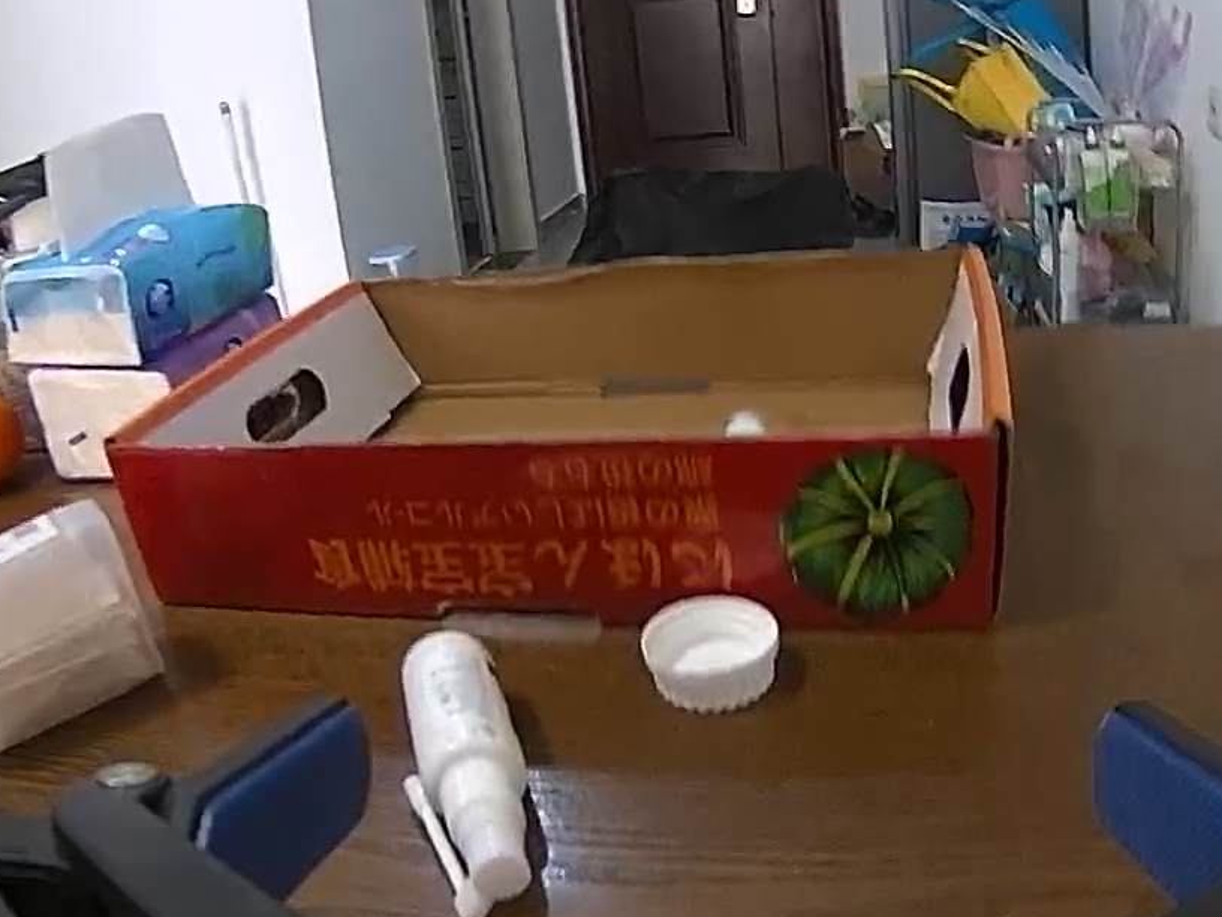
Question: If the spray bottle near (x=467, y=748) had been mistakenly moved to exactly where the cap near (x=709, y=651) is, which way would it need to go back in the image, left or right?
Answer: left

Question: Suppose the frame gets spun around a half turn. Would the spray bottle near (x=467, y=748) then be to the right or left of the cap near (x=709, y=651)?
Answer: right

